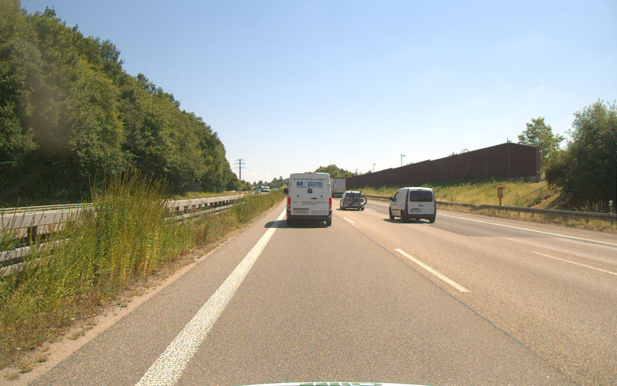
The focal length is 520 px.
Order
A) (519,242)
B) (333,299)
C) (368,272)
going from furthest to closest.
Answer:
(519,242) > (368,272) > (333,299)

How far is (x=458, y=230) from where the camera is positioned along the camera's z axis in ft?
71.0

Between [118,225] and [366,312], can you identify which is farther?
[118,225]

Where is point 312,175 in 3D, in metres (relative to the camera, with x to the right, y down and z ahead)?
(-0.06, -0.56, 21.29)

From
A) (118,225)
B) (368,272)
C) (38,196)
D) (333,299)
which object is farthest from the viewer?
(38,196)

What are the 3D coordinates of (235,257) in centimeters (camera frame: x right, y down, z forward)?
(-183, 150, 1207)

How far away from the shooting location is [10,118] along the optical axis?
4019 centimetres

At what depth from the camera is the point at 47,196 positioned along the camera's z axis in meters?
53.6

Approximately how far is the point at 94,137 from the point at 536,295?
178 ft

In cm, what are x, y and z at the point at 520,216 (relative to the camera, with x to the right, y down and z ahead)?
(1268, 158, 3185)

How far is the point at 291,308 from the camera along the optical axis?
22.6 ft

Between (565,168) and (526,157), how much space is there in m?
17.5

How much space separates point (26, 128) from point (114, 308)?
4671 cm

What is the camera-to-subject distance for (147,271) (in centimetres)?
954

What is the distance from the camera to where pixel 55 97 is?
47389 millimetres

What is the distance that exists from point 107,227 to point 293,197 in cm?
1256

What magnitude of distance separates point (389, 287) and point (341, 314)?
2.01 metres

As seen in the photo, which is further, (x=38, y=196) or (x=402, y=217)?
(x=38, y=196)

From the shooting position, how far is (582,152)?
30752 millimetres

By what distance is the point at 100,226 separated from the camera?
8.80 meters

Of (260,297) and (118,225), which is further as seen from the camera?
(118,225)

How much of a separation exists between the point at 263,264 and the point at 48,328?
18.1 ft

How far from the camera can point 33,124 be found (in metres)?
46.0
